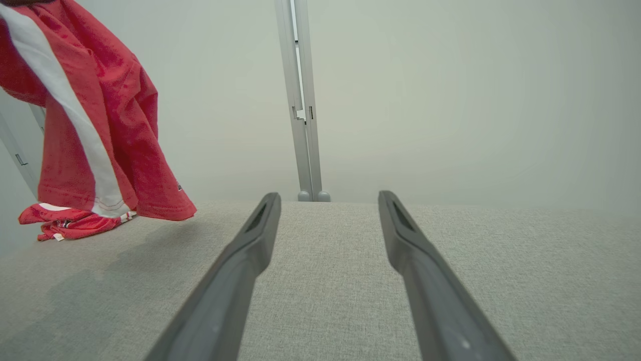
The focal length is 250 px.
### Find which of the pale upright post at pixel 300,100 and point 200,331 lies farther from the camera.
The pale upright post at pixel 300,100

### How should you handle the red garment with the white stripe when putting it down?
Lower it gently and spread it out as you release it, so that it doesn't bunch up.

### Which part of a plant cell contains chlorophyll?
The chloroplasts

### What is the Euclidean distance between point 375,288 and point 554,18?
682 millimetres

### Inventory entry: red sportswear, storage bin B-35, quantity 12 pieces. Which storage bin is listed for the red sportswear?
Bin B-35

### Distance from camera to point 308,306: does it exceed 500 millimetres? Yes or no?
No

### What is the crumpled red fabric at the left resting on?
It is resting on the grey, textured flat surface.

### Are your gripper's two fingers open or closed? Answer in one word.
Open

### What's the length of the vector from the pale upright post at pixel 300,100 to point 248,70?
166 millimetres

